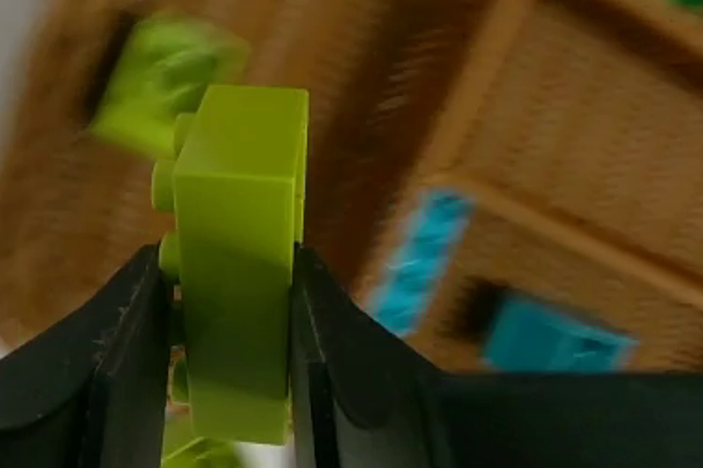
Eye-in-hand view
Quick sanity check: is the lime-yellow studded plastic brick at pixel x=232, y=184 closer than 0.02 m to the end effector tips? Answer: No.
